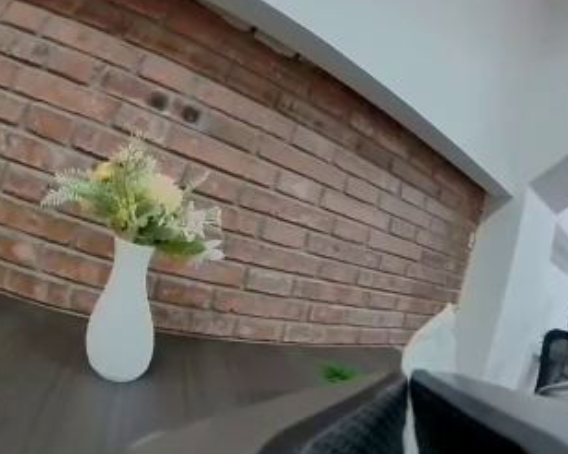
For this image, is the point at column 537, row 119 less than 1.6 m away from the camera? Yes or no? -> yes
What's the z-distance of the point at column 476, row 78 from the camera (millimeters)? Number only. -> 700
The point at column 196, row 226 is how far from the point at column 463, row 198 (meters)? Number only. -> 0.930
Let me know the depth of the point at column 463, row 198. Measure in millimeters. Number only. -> 906
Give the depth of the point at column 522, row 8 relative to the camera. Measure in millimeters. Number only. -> 774
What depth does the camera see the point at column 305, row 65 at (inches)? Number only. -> 26.2
